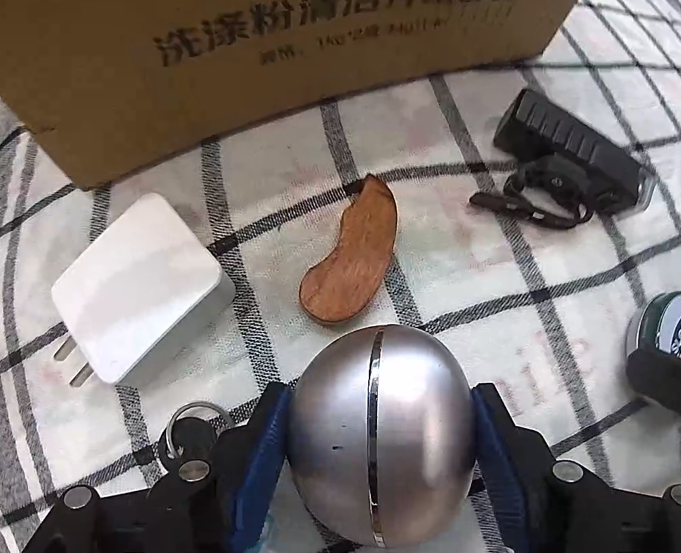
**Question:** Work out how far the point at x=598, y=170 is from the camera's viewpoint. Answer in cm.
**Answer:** 13.7 cm

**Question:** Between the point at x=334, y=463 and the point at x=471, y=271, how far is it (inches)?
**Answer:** 3.5 in

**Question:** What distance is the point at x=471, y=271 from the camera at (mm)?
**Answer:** 148 mm

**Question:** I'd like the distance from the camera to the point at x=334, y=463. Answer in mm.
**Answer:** 94 mm

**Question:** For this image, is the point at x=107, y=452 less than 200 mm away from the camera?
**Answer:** Yes

